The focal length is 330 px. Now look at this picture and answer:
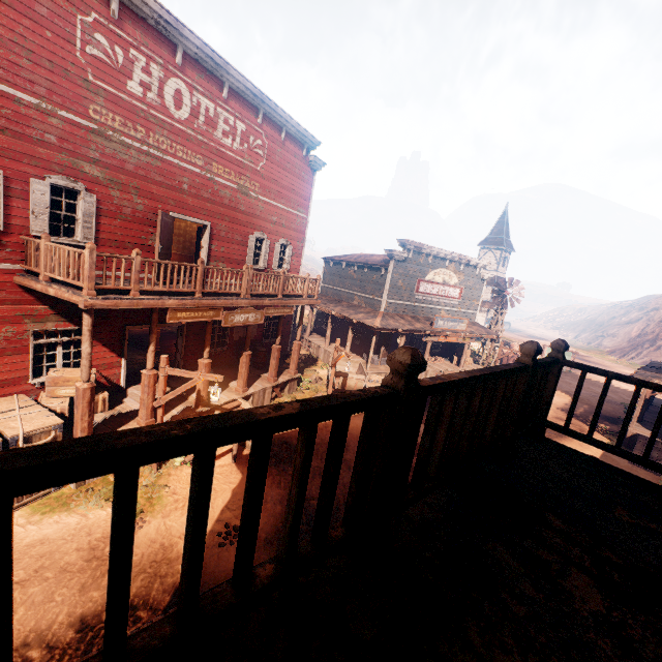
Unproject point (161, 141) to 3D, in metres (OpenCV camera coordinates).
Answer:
(-5.53, -6.20, 10.82)

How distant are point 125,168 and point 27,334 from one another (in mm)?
5524

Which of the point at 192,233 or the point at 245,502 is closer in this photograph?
the point at 245,502

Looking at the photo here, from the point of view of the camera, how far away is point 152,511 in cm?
790

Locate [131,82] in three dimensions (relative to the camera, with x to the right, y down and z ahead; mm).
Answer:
(-5823, -7275, 9680)

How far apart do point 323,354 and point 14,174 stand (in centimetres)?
1753

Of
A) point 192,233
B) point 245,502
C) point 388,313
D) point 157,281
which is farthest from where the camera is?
point 388,313

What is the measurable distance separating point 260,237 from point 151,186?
564 cm

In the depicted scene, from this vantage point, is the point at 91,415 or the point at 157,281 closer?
the point at 91,415

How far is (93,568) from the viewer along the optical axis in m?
6.34

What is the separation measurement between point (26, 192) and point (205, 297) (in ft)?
15.8

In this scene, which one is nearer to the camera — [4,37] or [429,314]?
[4,37]

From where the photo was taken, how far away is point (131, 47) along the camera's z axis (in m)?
9.48

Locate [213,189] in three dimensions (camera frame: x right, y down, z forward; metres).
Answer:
(-4.62, -5.56, 13.02)

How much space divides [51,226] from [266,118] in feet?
32.2

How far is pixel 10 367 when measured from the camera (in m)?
8.76

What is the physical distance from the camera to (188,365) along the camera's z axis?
1399cm

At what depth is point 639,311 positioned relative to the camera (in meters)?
67.1

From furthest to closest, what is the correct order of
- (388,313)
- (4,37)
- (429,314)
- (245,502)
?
1. (429,314)
2. (388,313)
3. (4,37)
4. (245,502)

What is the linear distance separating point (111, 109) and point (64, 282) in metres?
5.26

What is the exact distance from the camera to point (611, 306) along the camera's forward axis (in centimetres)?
7588

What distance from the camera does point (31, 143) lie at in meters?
8.10

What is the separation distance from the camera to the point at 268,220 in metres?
16.2
